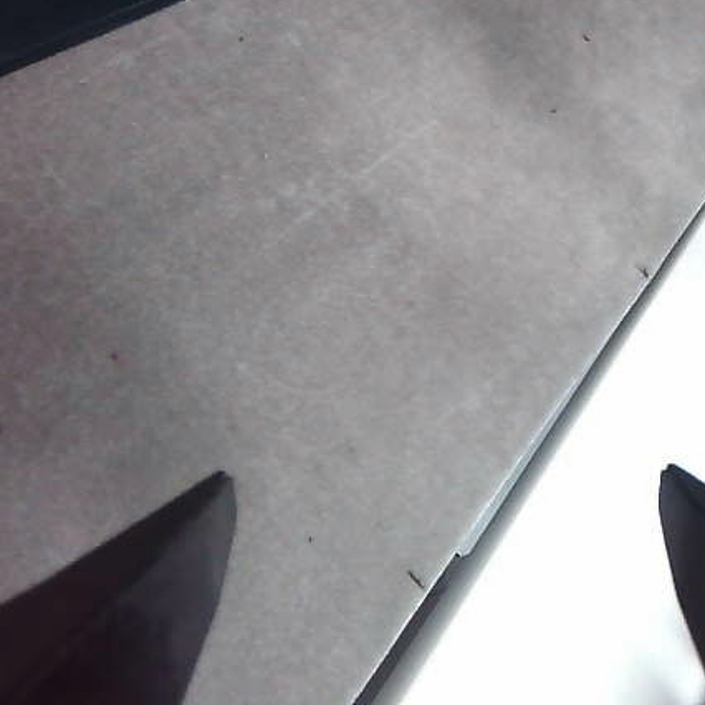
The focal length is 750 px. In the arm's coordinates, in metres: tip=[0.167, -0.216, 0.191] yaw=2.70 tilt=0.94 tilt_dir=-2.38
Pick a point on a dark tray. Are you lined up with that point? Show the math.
Dark tray: at (0, 0)
Going straight down, the gripper lands at: (236, 608)
Error right in the image ≈ -0.123 m
Error up in the image ≈ 0.212 m
Image right, in the arm's axes = (cos(yaw), sin(yaw)) = (cos(2.70), sin(2.70)) = (-0.904, 0.427)
Image up, in the arm's axes = (-sin(yaw), cos(yaw)) = (-0.427, -0.904)
Move = error right × image right + error up × image up = -0.123 × (-0.904, 0.427) + 0.212 × (-0.427, -0.904) = (0.021, -0.244) m
New position = tip + move = (0.167, -0.216) + (0.021, -0.244) = (0.188, -0.460) m
Distance to move = √(0.021² + (-0.244)²) = 0.245 m
Lined up (within 0.02 m)? 0.245 ≥ 0.02, so no
